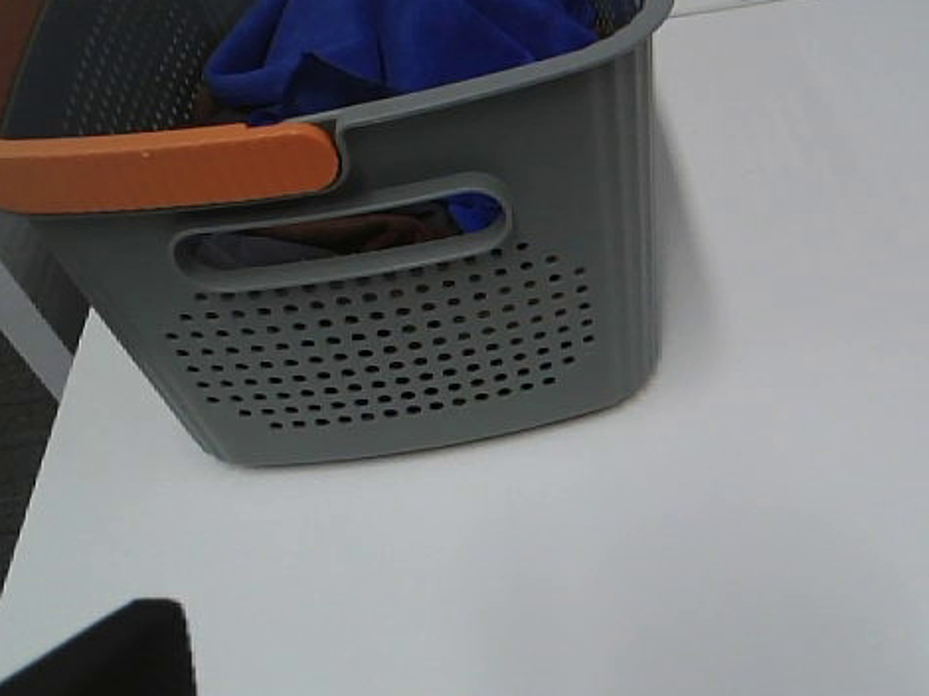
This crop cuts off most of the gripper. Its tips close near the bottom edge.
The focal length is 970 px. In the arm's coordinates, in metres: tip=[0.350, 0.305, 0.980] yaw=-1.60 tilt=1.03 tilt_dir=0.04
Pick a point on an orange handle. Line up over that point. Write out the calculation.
Orange handle: at (139, 165)
Where the gripper would land: below the image
Error right in the image ≈ -0.147 m
Error up in the image ≈ 0.204 m
Image right, in the arm's axes = (cos(yaw), sin(yaw)) = (cos(-1.60), sin(-1.60)) = (-0.029, -1.000)
Image up, in the arm's axes = (-sin(yaw), cos(yaw)) = (1.000, -0.029)
Move = error right * image right + error up * image up = -0.147 * (-0.029, -1.000) + 0.204 * (1.000, -0.029) = (0.208, 0.141) m
Goal = tip + move = (0.350, 0.305) + (0.208, 0.141) = (0.558, 0.446) m
Length of the move = sqrt(0.208^2 + 0.141^2) = 0.251 m
Already lined up (within 0.02 m)? 0.251 >= 0.02, so no
